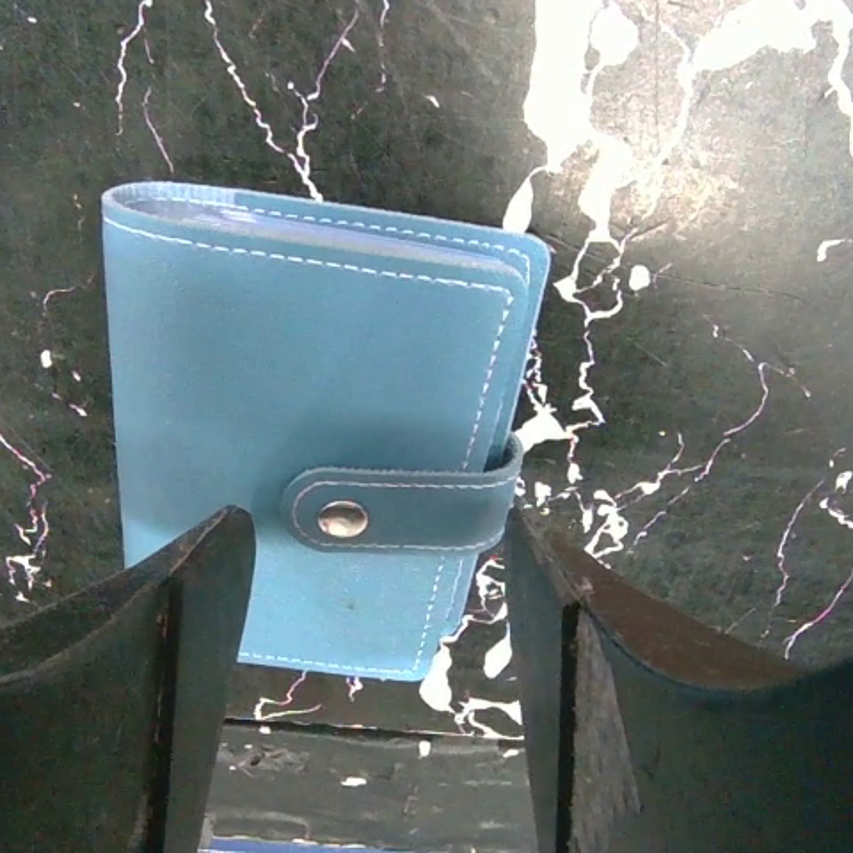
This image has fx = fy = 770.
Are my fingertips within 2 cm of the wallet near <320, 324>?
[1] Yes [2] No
[2] No
